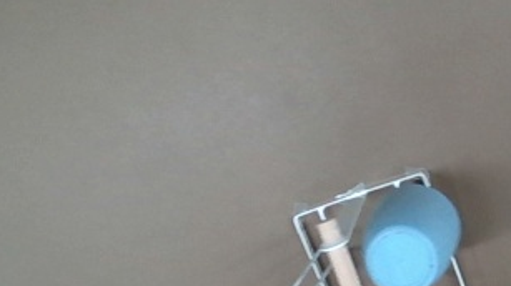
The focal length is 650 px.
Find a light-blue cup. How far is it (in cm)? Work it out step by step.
Position in the image: (415, 225)
Opposite edges: (369, 220), (449, 260)
Size in pixels = sqrt((449 - 369)**2 + (260 - 220)**2) = 89 px
Real size ~ 6.6 cm
Depth = focal length * real size / size in pixels = 650 * 6.6 / 89 = 48.2 cm
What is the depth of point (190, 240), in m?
0.652
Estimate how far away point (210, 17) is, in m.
0.607
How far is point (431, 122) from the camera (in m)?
0.598
